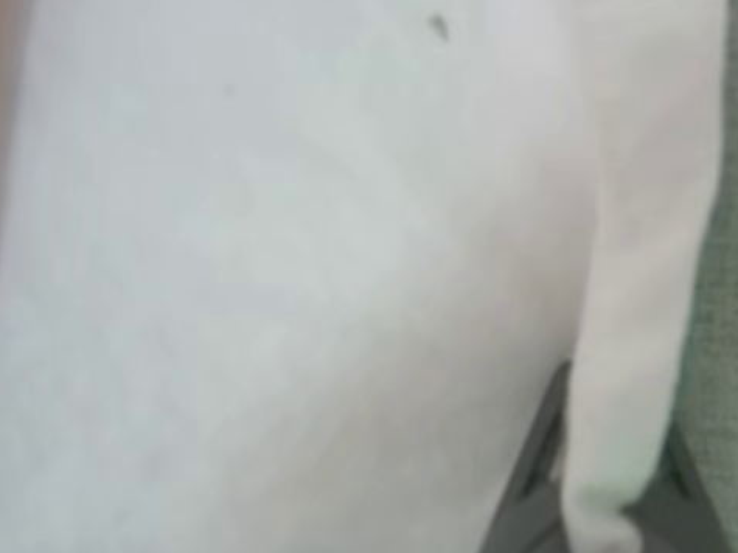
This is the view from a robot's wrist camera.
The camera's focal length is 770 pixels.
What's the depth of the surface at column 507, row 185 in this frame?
8.5 cm

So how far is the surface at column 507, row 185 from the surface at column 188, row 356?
4.1 cm

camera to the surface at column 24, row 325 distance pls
9.9 cm

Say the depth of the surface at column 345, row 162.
8.9 cm

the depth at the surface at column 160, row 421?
9.5 cm

